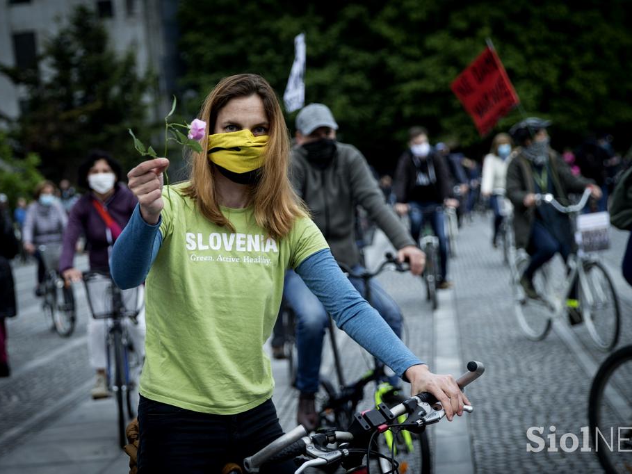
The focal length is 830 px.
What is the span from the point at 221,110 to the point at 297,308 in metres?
2.22

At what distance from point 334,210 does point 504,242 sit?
8484mm

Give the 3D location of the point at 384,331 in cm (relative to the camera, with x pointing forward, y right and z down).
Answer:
(229, 19, 26)

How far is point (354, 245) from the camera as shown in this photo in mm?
5240

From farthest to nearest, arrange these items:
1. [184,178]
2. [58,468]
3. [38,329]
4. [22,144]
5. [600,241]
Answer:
1. [22,144]
2. [38,329]
3. [600,241]
4. [58,468]
5. [184,178]

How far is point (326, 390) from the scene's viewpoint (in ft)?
15.5

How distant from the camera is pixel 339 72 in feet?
121

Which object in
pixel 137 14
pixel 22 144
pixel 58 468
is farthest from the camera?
pixel 137 14

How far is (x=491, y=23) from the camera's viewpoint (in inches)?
1389

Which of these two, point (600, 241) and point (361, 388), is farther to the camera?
point (600, 241)

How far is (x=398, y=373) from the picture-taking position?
216cm

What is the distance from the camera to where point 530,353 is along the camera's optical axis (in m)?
7.13

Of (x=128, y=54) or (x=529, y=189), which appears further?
(x=128, y=54)

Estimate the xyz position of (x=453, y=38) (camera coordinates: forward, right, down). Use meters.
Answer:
(35.15, 5.83, -8.40)

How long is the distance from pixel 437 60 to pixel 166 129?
111 ft

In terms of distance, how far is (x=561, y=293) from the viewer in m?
7.38

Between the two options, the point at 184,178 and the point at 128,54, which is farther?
the point at 128,54

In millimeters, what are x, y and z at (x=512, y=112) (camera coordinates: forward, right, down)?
(33812, 7993, -5088)

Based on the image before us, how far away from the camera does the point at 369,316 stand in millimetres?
2336

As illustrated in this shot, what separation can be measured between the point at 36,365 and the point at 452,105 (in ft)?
94.6

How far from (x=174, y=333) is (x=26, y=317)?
1072 cm

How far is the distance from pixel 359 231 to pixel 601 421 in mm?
4517

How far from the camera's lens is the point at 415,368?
2.12 meters
